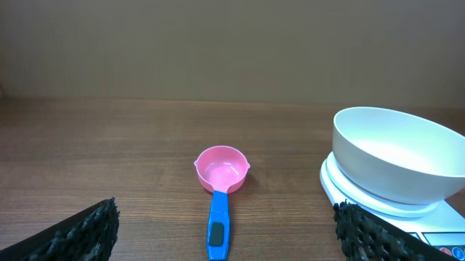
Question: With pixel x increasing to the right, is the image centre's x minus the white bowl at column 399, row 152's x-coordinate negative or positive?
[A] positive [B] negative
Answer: B

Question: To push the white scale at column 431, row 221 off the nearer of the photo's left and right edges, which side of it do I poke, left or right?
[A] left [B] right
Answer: A

